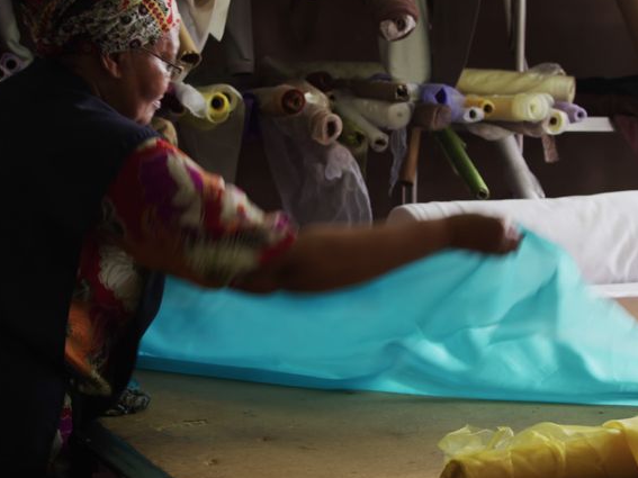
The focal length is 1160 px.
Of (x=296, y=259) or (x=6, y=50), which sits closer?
(x=296, y=259)

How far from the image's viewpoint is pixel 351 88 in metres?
2.87

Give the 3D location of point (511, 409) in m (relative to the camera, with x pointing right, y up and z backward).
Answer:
(0.26, -0.23, -1.57)

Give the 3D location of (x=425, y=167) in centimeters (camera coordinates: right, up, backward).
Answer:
(33, 22, -356)

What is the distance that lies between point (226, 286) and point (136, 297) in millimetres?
232

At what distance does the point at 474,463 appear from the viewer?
1.12 meters

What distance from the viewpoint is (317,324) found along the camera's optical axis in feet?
5.48

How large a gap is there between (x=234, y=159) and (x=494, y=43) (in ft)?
4.02

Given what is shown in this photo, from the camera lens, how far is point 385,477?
4.12ft

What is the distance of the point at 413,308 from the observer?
1.64 meters

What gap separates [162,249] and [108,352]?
1.02ft

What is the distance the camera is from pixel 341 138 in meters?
2.84

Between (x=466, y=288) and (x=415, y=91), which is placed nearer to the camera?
(x=466, y=288)

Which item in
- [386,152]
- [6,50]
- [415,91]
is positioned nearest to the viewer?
[6,50]

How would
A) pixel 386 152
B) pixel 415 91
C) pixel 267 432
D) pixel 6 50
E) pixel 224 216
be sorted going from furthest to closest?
pixel 386 152 > pixel 415 91 > pixel 6 50 > pixel 267 432 > pixel 224 216

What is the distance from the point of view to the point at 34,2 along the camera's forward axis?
1.41 m

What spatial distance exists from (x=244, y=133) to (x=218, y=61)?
1.04ft

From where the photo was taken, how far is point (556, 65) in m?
3.19

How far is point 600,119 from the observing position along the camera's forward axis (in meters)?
3.32

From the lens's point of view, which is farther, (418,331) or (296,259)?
(418,331)

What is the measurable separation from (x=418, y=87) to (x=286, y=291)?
1.64m

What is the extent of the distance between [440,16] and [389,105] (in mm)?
308

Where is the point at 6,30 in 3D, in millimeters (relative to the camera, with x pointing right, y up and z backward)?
(-632, 420, -2364)
